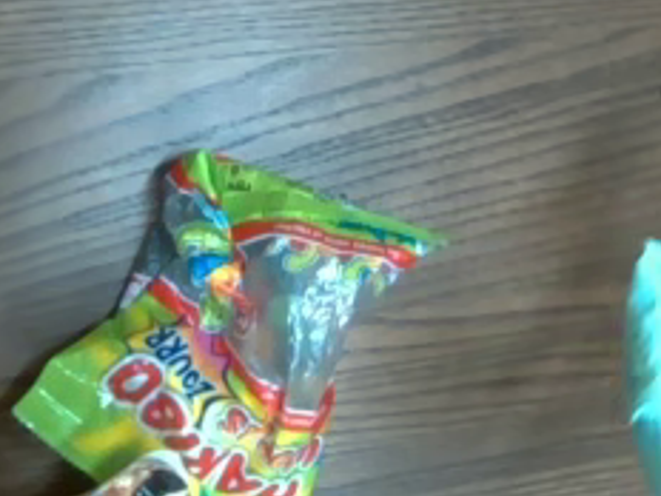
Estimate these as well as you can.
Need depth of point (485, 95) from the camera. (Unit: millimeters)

443 millimeters.

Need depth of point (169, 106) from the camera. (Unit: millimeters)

401 millimeters.

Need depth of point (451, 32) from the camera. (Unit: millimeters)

436 millimeters.

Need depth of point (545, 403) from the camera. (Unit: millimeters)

458 millimeters.

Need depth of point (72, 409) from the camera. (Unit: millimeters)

359 millimeters.

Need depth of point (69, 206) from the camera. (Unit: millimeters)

391 millimeters.

